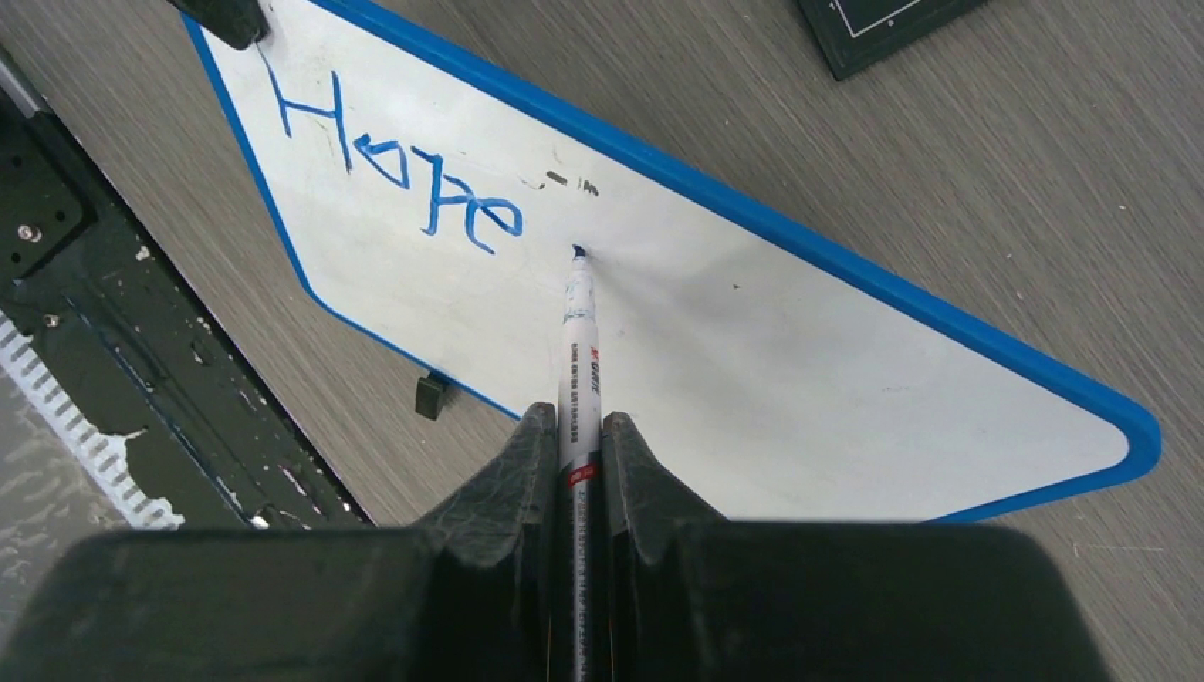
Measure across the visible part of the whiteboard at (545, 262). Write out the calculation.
Physical size: about 29.8 cm
Edges: (217, 92), (1017, 508)
Size in the image = sqrt((1017 - 217)^2 + (508 - 92)^2) = 902 px
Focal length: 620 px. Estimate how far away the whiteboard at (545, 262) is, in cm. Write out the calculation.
Depth = focal length * physical size / size in the image = 620 * 29.8 / 902 = 20.5 cm
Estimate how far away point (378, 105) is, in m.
0.179
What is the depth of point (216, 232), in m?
0.362
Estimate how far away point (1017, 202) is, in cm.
31.5
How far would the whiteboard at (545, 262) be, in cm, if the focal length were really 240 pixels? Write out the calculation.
Depth = focal length * physical size / size in the image = 240 * 29.8 / 902 = 7.9 cm
